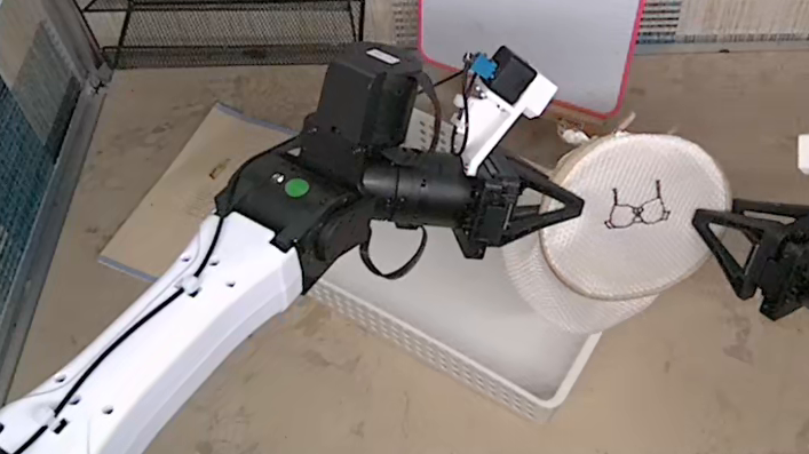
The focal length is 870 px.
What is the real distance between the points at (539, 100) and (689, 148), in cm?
14.5
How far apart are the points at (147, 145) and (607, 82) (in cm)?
60.2
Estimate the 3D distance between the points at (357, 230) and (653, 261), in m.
0.28
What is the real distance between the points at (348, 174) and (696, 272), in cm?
32.6
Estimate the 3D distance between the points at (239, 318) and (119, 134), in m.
0.73
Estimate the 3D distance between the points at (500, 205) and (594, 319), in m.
0.21
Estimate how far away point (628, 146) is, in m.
0.69
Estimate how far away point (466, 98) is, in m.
0.64
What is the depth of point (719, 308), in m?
0.97
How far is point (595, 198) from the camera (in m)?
0.69
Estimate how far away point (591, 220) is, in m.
0.70
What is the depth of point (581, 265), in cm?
71.5
